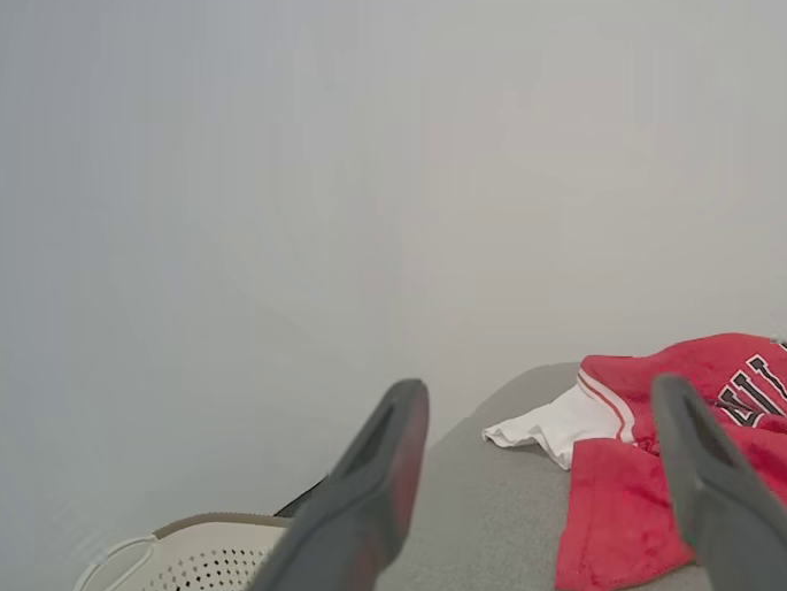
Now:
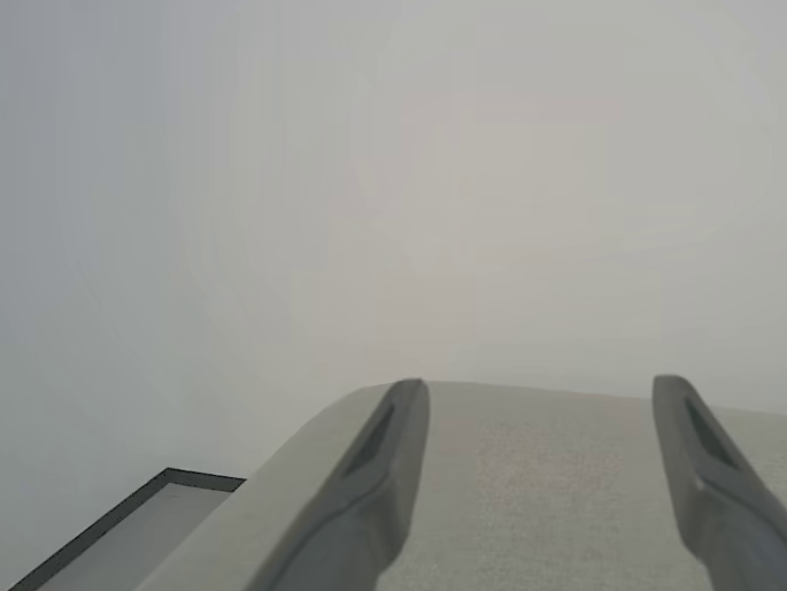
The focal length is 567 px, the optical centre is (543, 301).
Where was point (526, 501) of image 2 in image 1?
hidden
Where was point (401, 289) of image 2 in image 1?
[576, 287]
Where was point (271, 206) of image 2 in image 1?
[471, 219]
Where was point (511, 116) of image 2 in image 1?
[676, 127]
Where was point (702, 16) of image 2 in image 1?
out of view
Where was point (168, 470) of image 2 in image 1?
hidden
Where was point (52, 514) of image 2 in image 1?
[297, 471]
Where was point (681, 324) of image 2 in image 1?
out of view
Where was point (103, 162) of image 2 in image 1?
[346, 189]
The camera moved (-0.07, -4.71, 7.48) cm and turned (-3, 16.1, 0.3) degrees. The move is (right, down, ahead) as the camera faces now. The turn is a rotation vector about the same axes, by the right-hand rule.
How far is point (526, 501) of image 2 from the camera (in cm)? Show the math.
Match in image 1: hidden, so can't triangulate
Estimated depth ≈ 38.0 cm
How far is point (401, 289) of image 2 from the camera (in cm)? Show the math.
Match in image 1: (576, 287)
Lens distortion: small
Corrected for the turn = (576, 287) rotated by (3, -16.1, -0.3) degrees = (414, 257)
Shift in y = 257 − 289 = -32 px
Pixels from centre = 257 − 301 = -44 px
Depth = (focal length × move down − pixels from centre × move ahead) ÷ shift = (567 × (-4.71) − (-44) × 7.48) ÷ (-32) = (-2670.57 − (-329.12)) ÷ (-32) = -2341.45 ÷ (-32) = 73.2 cm
